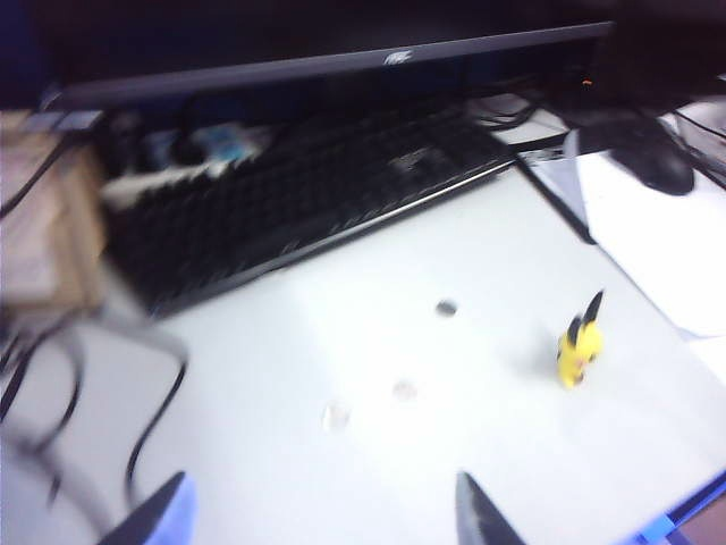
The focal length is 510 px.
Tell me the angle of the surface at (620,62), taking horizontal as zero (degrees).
88
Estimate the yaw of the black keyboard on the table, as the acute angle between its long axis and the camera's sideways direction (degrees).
35
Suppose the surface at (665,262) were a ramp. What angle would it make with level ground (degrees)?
0
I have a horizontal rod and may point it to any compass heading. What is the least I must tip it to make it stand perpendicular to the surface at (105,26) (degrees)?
1
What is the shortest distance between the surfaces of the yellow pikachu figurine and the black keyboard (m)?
0.200
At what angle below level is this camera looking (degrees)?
44
